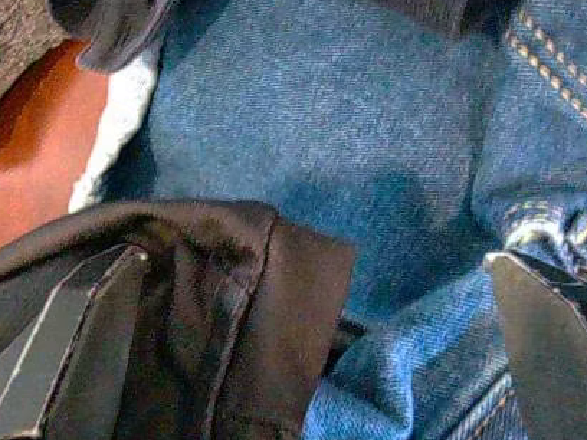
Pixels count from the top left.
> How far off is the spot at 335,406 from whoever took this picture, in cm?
13.3 centimetres
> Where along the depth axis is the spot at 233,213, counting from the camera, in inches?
4.8 inches
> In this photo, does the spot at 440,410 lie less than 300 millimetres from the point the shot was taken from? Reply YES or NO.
YES
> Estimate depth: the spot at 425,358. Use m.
0.133 metres
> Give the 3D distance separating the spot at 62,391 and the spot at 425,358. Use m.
0.085 metres
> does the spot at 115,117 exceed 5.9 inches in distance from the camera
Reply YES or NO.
YES
